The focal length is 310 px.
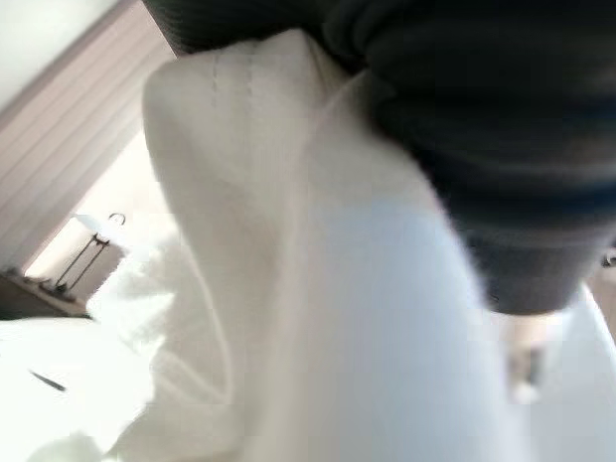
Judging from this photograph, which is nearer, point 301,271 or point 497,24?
point 497,24

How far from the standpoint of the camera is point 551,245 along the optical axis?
6.4cm

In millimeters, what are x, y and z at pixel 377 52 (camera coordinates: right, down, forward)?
(12, -31, 55)

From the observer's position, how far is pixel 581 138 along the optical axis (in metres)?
0.05

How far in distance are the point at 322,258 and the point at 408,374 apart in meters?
0.03

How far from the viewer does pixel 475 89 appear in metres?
0.05

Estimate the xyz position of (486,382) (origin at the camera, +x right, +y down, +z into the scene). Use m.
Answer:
(0.029, 0.024, 0.048)

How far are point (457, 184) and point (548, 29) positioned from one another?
28 millimetres

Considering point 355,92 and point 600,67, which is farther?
point 355,92

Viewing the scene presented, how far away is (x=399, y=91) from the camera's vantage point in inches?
2.35

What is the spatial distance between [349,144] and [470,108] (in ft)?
0.07

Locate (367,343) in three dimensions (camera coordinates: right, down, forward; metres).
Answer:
(0.010, 0.020, 0.052)

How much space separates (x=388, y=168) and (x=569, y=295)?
0.188ft

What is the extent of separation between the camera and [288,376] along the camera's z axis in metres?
0.06

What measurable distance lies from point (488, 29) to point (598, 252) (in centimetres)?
5.4

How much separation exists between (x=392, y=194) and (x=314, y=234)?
0.058 feet

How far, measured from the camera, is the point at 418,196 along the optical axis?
0.06 m

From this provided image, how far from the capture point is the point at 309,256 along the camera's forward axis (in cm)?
6.3

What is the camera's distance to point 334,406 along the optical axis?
0.05 meters

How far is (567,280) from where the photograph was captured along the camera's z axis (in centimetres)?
7.1

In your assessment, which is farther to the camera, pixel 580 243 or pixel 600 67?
pixel 580 243
